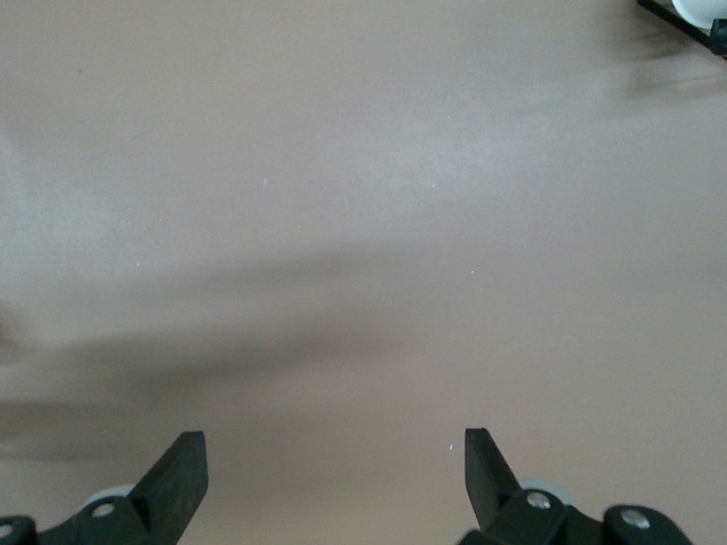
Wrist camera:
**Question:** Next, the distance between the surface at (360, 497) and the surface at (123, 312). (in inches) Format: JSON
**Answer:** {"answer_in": 14.9}

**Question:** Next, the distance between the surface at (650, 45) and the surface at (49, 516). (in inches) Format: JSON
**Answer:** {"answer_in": 36.5}

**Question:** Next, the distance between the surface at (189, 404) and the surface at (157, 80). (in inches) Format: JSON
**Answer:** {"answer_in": 15.3}

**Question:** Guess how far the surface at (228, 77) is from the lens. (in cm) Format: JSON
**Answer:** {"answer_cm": 48.6}

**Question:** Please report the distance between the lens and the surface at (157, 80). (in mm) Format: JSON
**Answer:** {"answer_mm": 488}

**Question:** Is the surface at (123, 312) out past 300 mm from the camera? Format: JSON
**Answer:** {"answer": true}

